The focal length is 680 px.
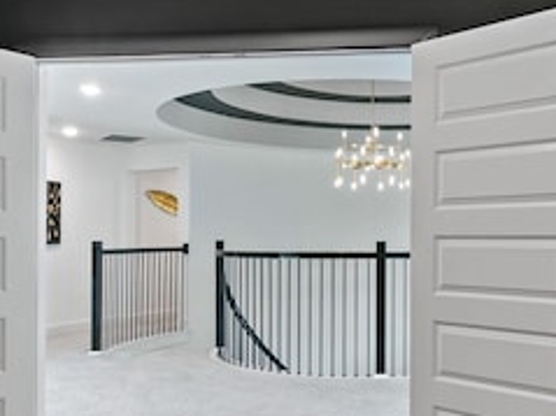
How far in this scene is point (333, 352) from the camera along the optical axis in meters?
8.07

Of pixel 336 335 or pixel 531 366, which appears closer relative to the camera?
pixel 531 366

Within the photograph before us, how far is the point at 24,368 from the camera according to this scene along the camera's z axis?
3328 mm

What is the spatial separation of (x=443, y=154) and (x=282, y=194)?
21.8 ft

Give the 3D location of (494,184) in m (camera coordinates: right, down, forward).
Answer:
(0.83, -0.09, 2.47)

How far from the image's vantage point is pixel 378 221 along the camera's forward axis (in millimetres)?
9519

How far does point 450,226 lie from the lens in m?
2.64

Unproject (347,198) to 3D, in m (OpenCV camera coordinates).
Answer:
(1.03, -0.13, 9.49)

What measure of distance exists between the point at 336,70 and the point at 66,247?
5288 millimetres

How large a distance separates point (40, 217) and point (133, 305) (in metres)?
4.86

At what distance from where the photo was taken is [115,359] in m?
6.50

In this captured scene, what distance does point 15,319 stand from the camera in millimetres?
3308

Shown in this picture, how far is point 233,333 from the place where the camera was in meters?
7.05

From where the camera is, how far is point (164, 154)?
9.53m

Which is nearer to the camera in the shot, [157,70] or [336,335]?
[157,70]

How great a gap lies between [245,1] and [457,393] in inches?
76.4

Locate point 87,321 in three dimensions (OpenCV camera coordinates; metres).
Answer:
(-2.29, 1.47, 9.32)

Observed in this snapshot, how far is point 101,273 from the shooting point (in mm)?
6883

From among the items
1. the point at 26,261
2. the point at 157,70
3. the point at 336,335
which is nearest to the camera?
the point at 26,261

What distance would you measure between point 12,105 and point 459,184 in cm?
199

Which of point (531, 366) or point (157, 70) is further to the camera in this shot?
point (157, 70)

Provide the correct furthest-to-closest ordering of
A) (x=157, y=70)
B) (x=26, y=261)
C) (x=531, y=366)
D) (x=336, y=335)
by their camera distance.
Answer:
(x=336, y=335) → (x=157, y=70) → (x=26, y=261) → (x=531, y=366)

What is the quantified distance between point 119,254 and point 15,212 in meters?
4.54
